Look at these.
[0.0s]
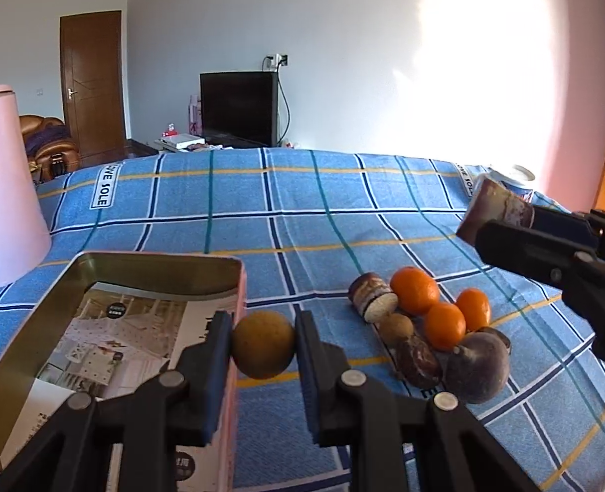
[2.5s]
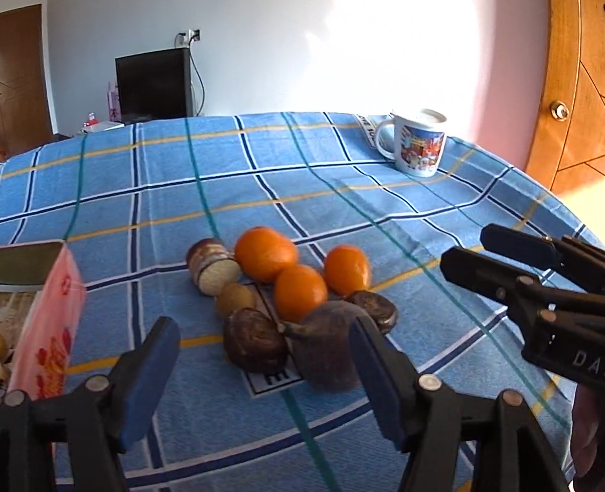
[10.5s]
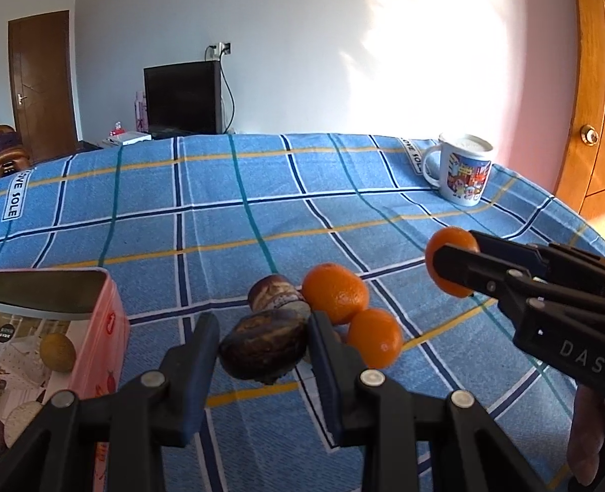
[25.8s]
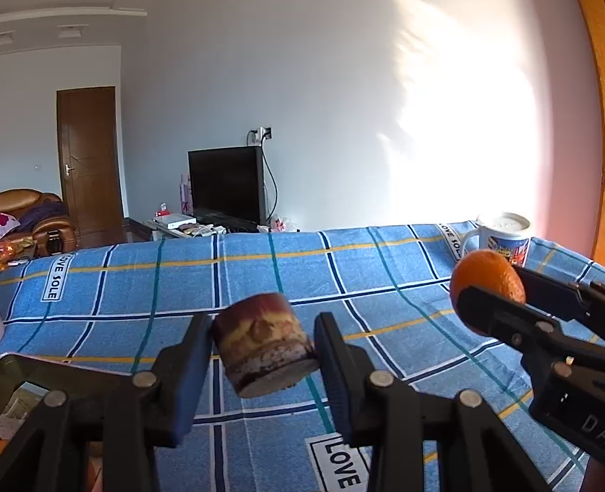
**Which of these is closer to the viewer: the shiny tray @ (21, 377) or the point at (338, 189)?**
shiny tray @ (21, 377)

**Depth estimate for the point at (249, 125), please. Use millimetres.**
1789

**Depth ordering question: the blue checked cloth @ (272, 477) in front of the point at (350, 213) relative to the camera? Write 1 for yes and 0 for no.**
1

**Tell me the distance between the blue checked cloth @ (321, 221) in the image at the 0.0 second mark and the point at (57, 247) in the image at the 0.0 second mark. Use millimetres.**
341

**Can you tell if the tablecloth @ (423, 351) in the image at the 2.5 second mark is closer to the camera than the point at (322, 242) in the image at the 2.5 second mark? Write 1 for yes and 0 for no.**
1

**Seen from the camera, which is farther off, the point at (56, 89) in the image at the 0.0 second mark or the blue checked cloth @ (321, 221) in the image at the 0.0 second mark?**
point at (56, 89) in the image at the 0.0 second mark

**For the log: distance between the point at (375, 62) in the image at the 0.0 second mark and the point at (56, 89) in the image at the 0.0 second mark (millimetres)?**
3790

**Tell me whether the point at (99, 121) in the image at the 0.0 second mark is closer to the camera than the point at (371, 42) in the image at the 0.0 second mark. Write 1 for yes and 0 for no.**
0

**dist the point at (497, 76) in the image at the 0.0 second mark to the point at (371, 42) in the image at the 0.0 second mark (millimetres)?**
597

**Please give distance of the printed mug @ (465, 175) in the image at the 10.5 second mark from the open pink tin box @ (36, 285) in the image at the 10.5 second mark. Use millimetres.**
519

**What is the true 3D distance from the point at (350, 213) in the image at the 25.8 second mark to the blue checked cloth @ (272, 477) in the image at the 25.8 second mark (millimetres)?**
1355

